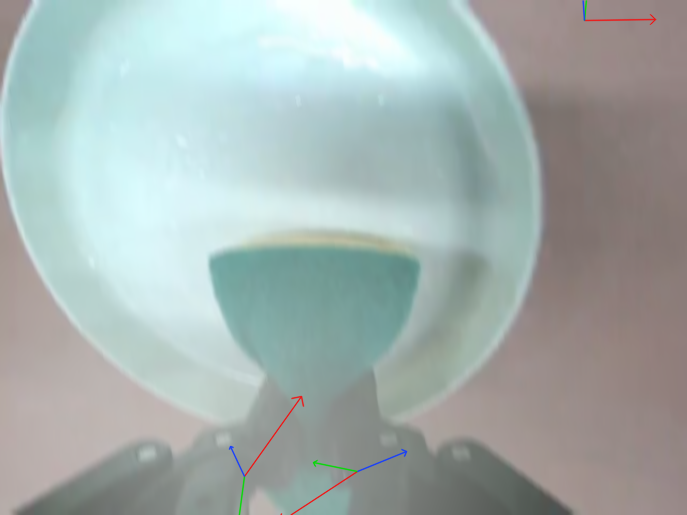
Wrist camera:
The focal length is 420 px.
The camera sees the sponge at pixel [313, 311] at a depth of 0.130 m.
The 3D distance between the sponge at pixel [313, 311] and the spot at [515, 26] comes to 0.105 m.
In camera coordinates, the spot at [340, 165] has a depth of 0.145 m.
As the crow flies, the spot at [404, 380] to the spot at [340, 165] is 0.088 m.
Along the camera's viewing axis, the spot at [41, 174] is 0.152 m out.
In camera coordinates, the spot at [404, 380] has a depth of 0.167 m.
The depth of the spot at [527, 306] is 0.157 m.
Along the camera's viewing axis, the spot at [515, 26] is 0.122 m out.
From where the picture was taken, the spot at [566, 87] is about 0.126 m away.
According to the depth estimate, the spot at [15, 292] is 0.196 m from the camera.
